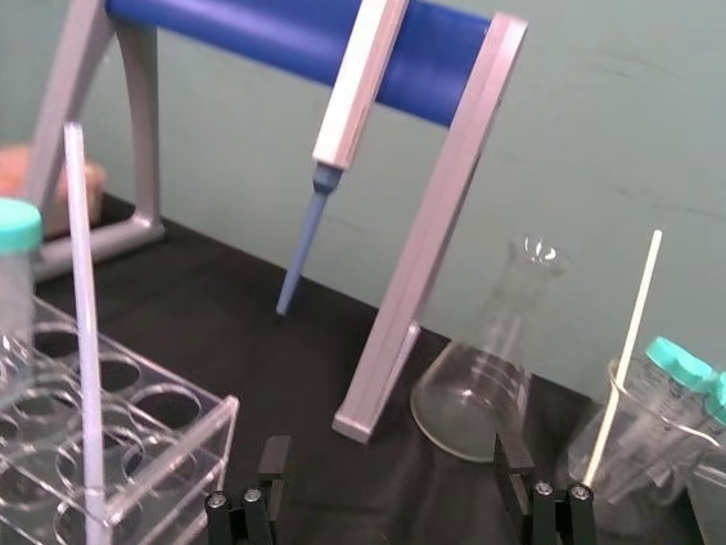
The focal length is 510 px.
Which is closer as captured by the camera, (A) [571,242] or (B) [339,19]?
(B) [339,19]

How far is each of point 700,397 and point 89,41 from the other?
0.453m

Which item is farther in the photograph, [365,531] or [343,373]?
[343,373]

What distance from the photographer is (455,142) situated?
0.990 ft

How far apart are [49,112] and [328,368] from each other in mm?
275

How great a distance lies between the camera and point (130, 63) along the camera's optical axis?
408 millimetres

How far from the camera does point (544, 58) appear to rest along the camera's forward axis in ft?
1.993

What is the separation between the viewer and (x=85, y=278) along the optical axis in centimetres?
20.0

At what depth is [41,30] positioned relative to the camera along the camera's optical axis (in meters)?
0.870

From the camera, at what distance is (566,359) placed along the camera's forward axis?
2.327 ft

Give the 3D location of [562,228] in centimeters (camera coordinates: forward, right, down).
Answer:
(65.7, 25.9, -5.8)

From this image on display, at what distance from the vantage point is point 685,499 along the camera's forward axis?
1.228ft

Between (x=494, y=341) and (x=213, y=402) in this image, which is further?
(x=494, y=341)

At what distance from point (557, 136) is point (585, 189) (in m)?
0.075

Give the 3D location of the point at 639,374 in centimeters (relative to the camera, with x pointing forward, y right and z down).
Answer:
(33.3, 18.3, 6.8)

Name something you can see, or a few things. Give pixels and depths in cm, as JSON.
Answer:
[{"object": "rod", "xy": [82, 345], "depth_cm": 19.4}]

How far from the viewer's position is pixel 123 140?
2.855ft

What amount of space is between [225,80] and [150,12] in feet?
1.450
